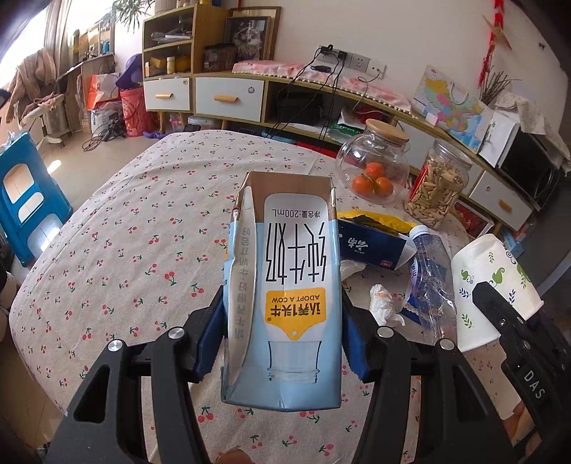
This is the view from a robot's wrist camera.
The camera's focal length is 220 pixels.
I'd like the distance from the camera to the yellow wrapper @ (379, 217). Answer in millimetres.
The distance from the camera to the yellow wrapper @ (379, 217) is 284 millimetres.
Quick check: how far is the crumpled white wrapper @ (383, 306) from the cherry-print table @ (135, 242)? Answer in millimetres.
The estimated distance from the cherry-print table @ (135, 242) to the crumpled white wrapper @ (383, 306) is 310 millimetres.
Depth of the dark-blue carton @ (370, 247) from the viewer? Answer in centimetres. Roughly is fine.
The dark-blue carton @ (370, 247) appears at a camera distance of 23 centimetres.
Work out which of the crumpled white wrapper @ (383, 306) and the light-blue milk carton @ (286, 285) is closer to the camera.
The nearer to the camera, of the crumpled white wrapper @ (383, 306) and the light-blue milk carton @ (286, 285), is the light-blue milk carton.
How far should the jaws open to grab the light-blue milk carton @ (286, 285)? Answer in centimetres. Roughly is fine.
To fit around the light-blue milk carton @ (286, 285), the fingers should spread 5 centimetres.
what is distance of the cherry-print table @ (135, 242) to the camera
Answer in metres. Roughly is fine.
Relative to the camera, the cherry-print table @ (135, 242) sits at a depth of 0.25 metres.
